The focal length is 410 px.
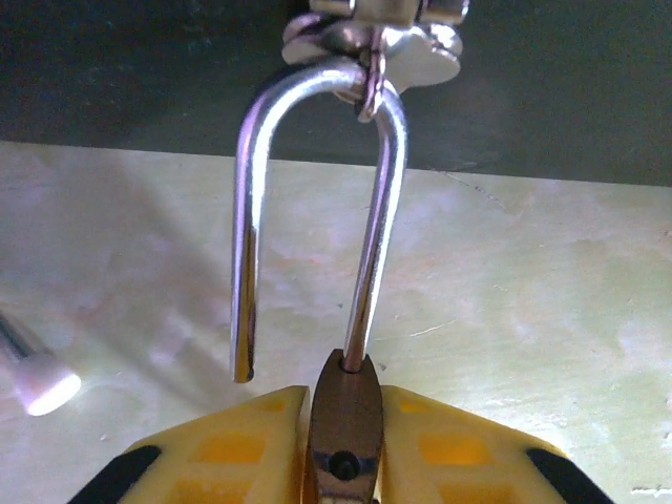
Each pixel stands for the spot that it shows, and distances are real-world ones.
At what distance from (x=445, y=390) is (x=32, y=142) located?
126 millimetres

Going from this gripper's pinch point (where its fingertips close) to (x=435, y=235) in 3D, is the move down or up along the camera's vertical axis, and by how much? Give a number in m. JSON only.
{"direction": "up", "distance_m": 0.034}

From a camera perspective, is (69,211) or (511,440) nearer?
(511,440)

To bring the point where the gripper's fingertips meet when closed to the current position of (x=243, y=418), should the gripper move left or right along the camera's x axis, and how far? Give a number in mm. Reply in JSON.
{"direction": "left", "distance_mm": 18}

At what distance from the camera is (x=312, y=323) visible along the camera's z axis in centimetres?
10.6

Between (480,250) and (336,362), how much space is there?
50 mm

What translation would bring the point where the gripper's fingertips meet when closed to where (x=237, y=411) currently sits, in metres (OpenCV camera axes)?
(-0.019, 0.000, -0.018)

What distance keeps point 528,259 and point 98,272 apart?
113mm

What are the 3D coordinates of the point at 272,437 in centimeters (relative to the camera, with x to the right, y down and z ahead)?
(-1.1, 3.1, 6.8)

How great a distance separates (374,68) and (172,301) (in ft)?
0.255

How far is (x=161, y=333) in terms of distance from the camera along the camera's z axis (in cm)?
10.5

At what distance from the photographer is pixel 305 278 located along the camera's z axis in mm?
107

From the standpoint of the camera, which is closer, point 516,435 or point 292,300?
point 516,435

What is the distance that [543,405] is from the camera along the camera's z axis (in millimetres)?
107

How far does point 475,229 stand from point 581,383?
0.049 metres

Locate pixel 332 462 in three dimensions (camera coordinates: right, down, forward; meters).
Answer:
(-0.001, 0.036, 0.070)

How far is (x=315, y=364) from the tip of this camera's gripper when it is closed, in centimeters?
1.2

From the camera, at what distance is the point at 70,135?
0.103 meters

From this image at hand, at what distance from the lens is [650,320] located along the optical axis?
0.110 metres

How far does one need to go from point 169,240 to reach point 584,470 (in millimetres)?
123

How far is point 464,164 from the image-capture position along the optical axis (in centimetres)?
10.6

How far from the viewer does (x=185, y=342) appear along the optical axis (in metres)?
0.105

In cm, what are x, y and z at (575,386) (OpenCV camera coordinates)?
(6.3, 3.6, 10.8)

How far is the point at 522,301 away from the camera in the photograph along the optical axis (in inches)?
4.30

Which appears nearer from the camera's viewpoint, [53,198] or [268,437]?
[268,437]
